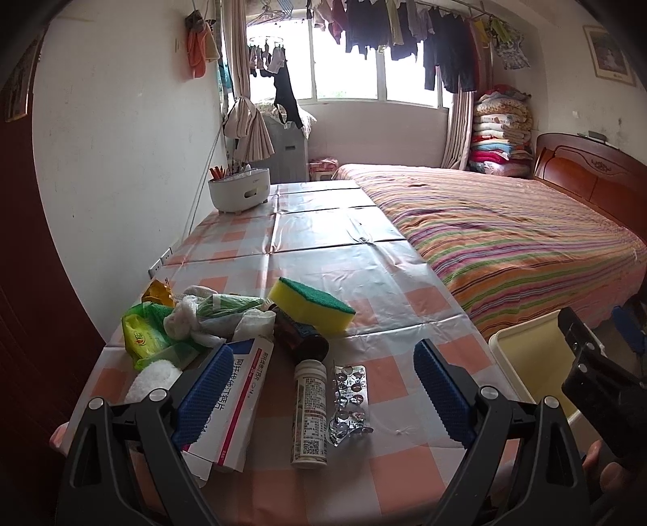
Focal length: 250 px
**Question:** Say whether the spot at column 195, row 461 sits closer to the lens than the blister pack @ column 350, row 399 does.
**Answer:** yes

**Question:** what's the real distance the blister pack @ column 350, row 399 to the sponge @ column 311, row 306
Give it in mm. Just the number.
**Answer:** 100

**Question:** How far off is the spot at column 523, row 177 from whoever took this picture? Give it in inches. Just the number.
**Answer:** 71.8

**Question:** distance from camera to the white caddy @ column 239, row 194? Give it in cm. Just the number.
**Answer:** 71.1

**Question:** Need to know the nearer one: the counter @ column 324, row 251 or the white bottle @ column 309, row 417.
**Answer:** white bottle

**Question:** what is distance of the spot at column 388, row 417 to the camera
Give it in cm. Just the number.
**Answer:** 20.1

